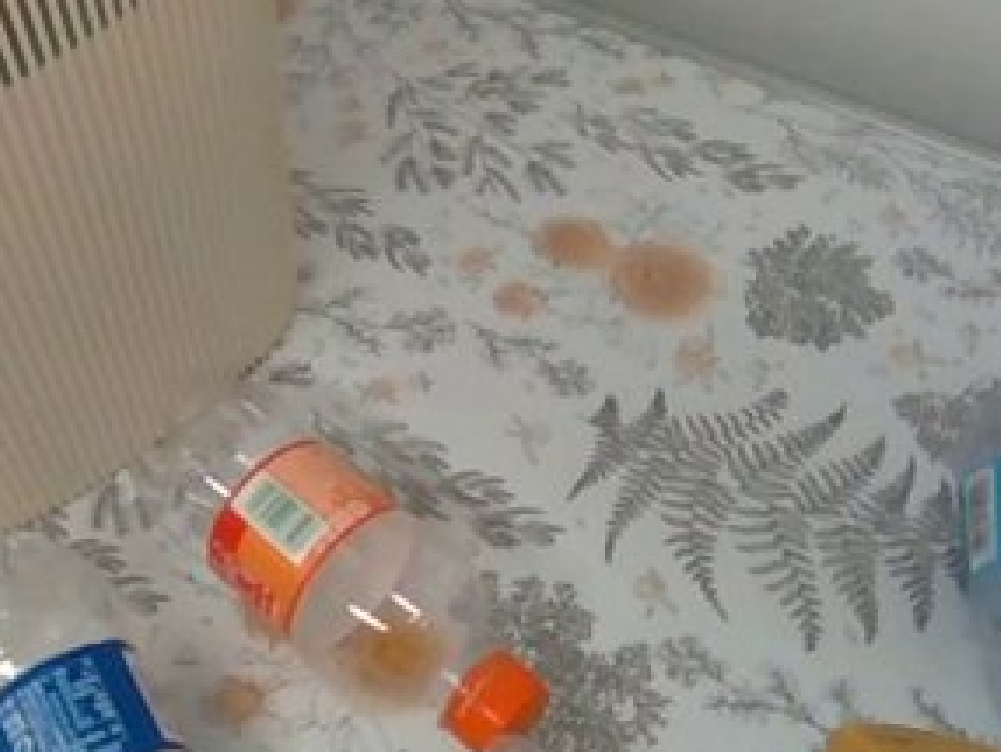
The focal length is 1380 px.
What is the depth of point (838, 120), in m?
0.608
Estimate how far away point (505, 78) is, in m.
0.652
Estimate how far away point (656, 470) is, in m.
0.504
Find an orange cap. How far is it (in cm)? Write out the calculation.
Pixel: (502, 701)
Opposite edges: (460, 738), (529, 668)
Size in pixels = √((529 - 460)² + (738 - 668)²) = 98 px
Real size ≈ 2.9 cm
Distance from the camera = focal length × real size / size in pixels = 1380 × 2.9 / 98 = 40.8 cm
